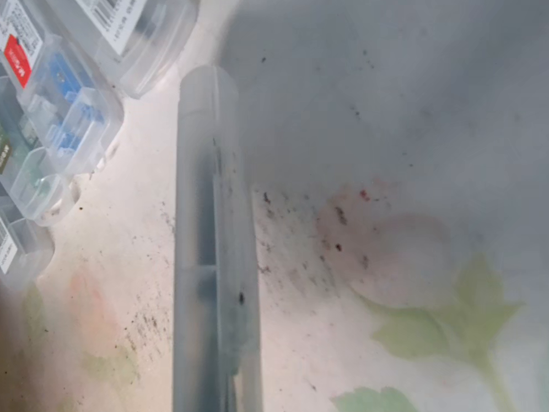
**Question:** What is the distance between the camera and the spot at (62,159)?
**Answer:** 6.5 in.

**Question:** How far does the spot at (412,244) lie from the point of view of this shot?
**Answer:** 4.8 in.

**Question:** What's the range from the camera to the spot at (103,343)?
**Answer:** 7.5 in.

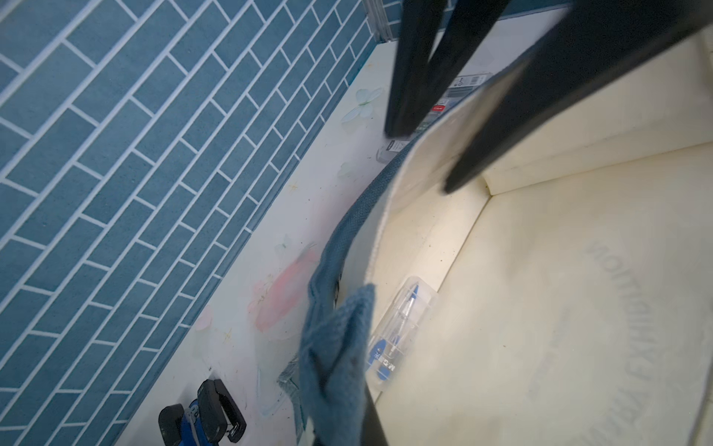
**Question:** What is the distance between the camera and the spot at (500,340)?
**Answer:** 7.7 in.

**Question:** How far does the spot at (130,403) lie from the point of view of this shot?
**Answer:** 21.0 in.

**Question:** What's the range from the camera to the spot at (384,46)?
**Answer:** 26.7 in.

